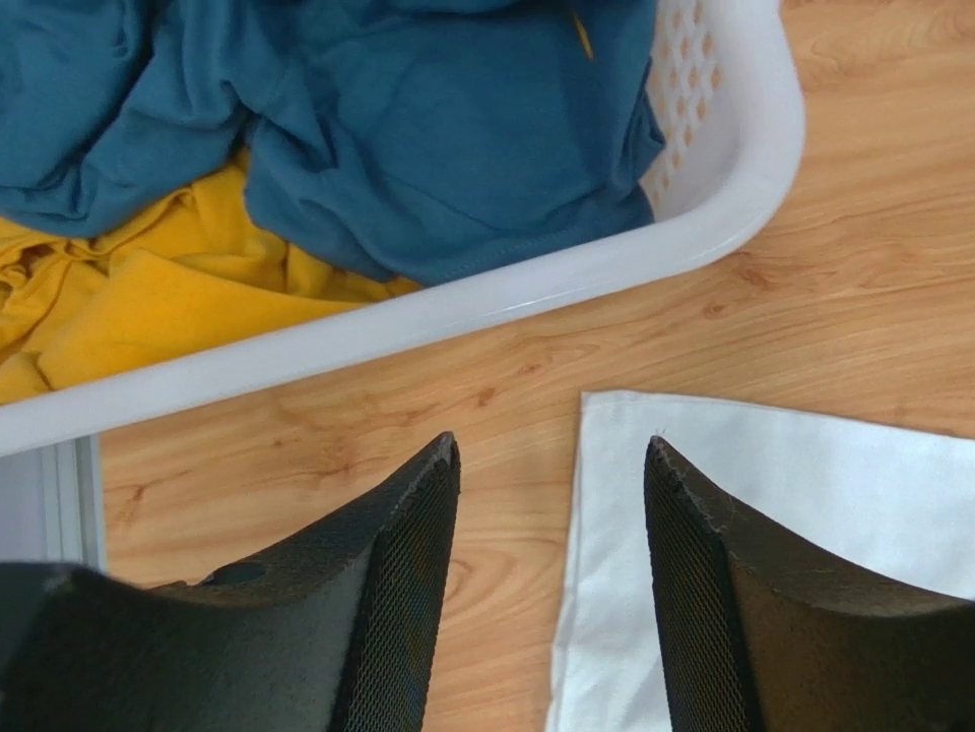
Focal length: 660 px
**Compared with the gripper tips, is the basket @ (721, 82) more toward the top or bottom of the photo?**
top

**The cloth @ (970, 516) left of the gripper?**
no

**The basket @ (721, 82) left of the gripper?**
no

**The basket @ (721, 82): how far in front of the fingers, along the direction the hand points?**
3.5 in

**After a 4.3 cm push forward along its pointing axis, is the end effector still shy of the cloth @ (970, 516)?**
no

